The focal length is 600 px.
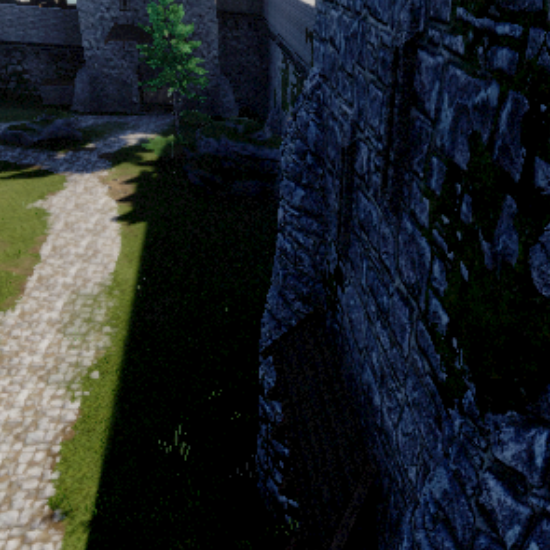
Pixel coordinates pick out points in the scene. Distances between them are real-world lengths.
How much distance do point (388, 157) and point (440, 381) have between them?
8.85 ft

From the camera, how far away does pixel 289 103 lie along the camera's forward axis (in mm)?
40658

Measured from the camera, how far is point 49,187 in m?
35.5

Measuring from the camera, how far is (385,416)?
25.0 ft

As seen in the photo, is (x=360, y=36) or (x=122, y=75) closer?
(x=360, y=36)

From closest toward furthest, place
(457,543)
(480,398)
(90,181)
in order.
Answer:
(480,398) → (457,543) → (90,181)

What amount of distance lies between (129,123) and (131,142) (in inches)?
220

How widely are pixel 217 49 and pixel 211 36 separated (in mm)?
1035

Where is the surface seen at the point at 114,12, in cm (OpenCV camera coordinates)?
(-1132, -1957, 4964)

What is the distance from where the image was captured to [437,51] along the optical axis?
5.35m

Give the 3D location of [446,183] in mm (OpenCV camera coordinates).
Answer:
(1554, -817, 5207)

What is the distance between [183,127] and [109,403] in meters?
33.2

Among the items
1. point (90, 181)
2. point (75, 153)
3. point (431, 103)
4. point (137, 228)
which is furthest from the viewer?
point (75, 153)

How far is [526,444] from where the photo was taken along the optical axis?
4.05m

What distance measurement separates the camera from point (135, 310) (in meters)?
23.5

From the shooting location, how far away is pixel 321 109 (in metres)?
11.3

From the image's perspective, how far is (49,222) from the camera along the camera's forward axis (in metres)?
30.7

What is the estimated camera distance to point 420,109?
585cm

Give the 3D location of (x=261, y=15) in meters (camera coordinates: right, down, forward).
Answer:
(-0.53, -21.51, 52.56)

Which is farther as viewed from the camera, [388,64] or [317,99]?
[317,99]

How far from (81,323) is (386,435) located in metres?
17.2

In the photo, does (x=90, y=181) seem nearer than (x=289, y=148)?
No

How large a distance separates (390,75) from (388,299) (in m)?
2.57
